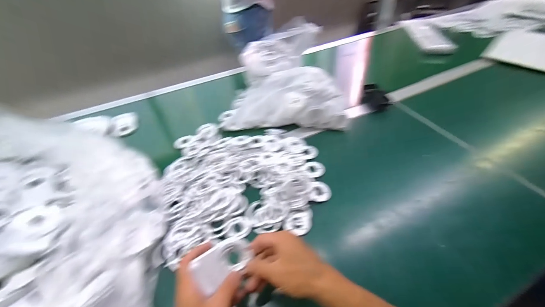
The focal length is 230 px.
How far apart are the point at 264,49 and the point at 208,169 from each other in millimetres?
450

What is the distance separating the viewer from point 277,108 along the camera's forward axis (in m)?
0.612

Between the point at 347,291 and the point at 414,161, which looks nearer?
the point at 347,291

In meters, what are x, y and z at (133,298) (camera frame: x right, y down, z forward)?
(-0.200, 0.209, 0.333)

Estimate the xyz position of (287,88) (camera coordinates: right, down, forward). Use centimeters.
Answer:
(3.7, -16.5, 58.7)

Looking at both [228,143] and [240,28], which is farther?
[240,28]

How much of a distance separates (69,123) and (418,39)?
1.294 metres

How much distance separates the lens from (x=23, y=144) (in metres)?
0.512

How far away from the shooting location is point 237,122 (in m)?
0.636

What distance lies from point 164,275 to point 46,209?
253 millimetres

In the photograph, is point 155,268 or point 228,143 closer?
point 155,268

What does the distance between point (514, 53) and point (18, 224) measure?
1972mm

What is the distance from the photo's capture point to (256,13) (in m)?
1.236

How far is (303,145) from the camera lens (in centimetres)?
56.7

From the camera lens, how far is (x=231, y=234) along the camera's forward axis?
0.428 metres

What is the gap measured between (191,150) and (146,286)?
31.8cm

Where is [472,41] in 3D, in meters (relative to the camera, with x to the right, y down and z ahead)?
(0.898, -0.499, 1.035)

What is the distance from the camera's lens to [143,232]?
40.7 cm

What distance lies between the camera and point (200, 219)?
0.444 meters

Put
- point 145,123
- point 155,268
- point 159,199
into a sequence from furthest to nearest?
1. point 145,123
2. point 159,199
3. point 155,268

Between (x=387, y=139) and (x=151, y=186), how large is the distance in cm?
58.4

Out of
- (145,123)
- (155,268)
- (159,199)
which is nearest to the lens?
(155,268)

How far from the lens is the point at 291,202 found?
0.446 meters
